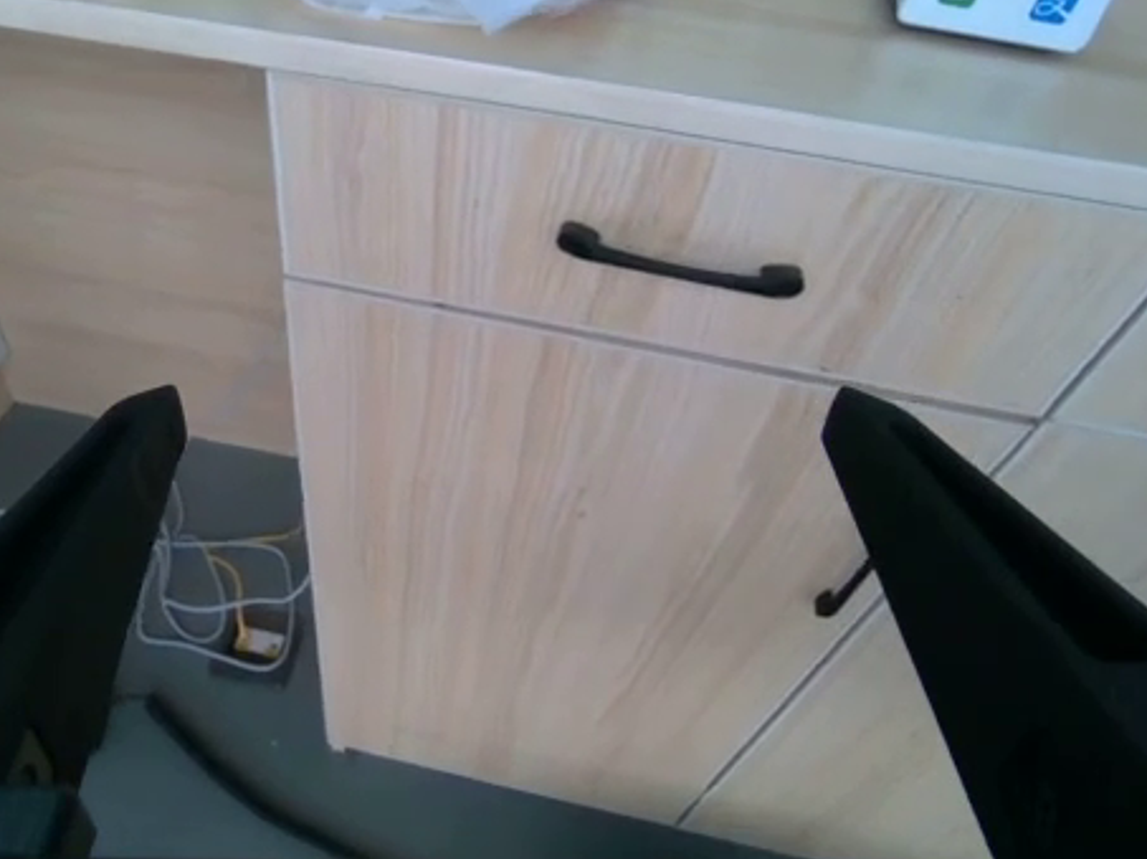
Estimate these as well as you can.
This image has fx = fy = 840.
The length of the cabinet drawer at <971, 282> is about 42 cm.
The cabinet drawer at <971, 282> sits 40 cm from the camera.
